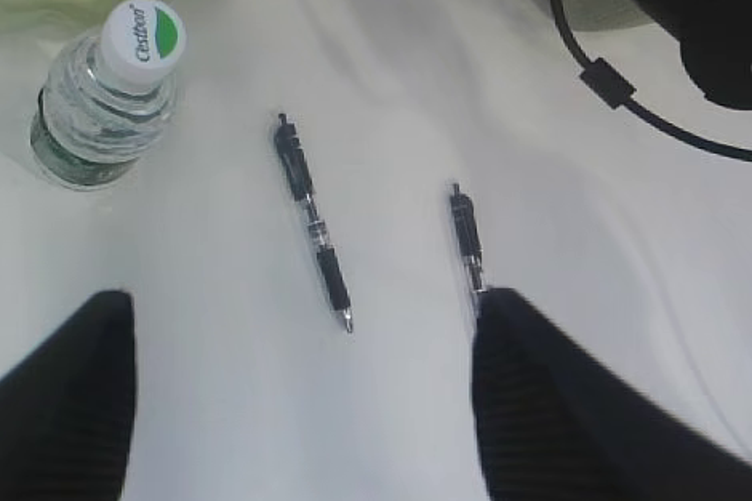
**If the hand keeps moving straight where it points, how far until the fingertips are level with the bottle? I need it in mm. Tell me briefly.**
About 209 millimetres along the axis.

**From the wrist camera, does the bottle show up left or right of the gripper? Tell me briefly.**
The answer is left.

